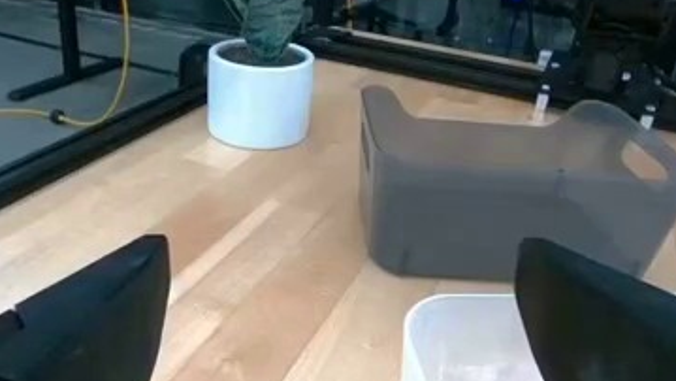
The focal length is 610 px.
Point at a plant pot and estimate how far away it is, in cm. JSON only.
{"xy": [258, 95], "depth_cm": 53.6}
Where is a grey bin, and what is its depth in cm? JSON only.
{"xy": [473, 187], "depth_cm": 35.0}
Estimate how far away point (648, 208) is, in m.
0.35
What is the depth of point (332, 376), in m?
0.31
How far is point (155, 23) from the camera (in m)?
3.55
